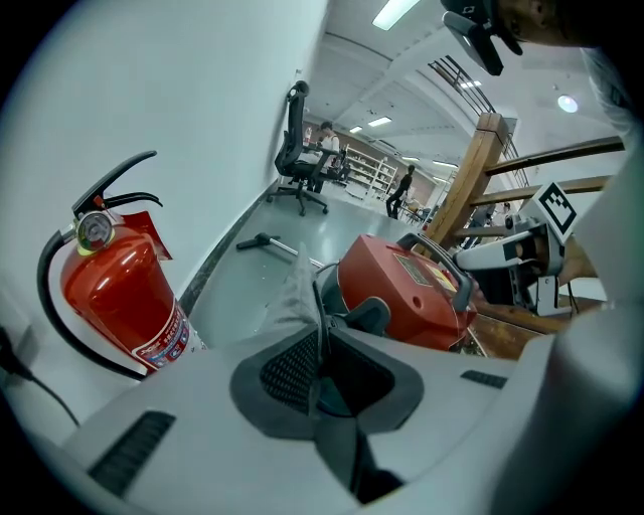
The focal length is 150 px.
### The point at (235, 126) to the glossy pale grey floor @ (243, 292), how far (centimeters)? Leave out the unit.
64.7

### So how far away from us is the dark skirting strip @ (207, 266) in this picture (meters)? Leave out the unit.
0.506

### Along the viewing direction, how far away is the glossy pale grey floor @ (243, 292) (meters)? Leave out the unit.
0.543

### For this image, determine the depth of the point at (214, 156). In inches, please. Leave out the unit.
15.0

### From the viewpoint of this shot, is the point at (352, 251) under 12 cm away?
No.

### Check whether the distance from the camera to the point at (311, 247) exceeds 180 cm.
No.

